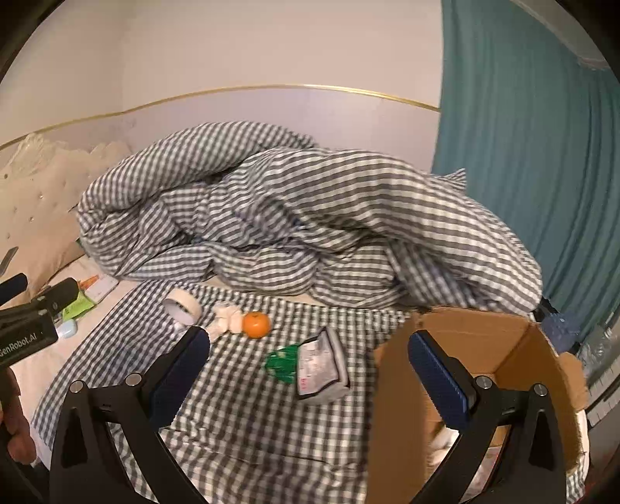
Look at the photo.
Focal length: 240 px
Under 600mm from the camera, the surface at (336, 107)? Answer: nope
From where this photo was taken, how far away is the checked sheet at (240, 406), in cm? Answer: 30.7cm
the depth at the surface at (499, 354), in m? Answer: 0.311m
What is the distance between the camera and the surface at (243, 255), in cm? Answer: 55.4cm
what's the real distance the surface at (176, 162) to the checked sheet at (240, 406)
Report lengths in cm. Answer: 49.0cm
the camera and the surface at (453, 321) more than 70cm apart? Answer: nope
